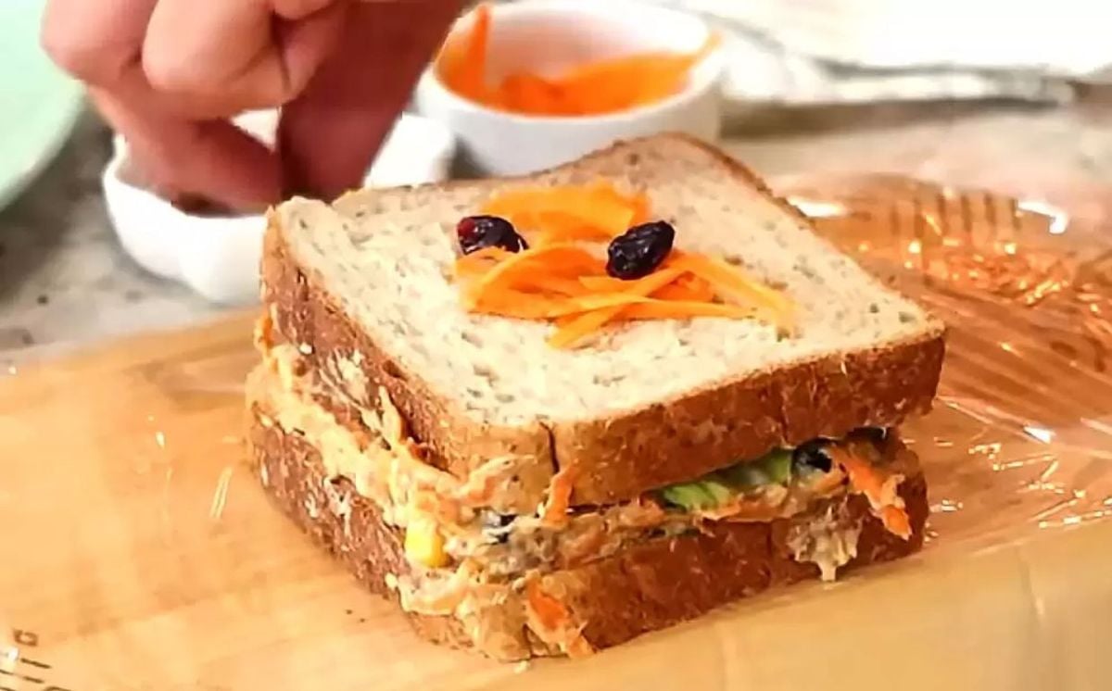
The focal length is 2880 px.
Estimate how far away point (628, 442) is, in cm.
55.9
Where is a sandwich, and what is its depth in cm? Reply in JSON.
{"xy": [586, 396], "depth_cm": 57.0}
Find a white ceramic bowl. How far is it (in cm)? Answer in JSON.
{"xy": [241, 238], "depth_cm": 69.1}
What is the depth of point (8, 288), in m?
0.729
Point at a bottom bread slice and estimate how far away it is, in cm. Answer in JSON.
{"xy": [588, 586], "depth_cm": 57.0}
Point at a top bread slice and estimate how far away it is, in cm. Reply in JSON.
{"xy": [630, 369], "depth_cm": 58.0}
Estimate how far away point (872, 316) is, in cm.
60.5
